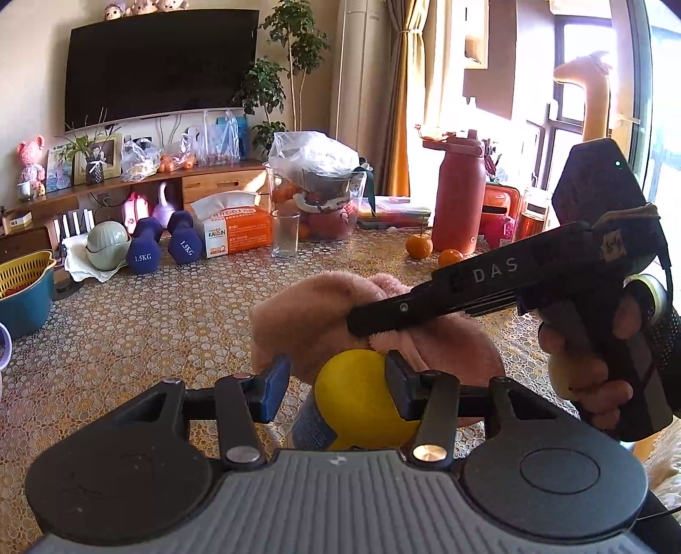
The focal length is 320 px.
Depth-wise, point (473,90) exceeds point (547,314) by 1950 mm.
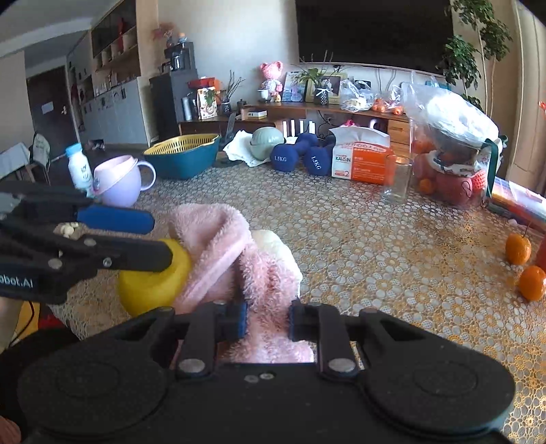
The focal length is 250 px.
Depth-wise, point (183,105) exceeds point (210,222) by 2129 mm.
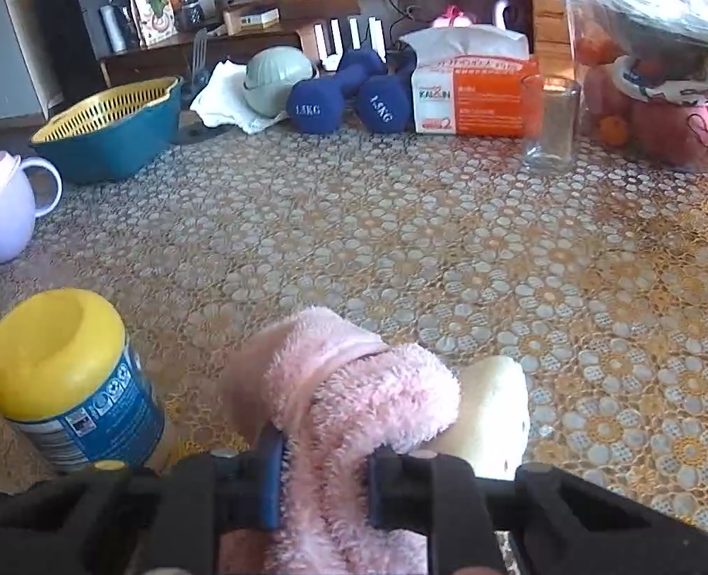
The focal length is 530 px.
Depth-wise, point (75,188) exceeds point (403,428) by 446 mm.
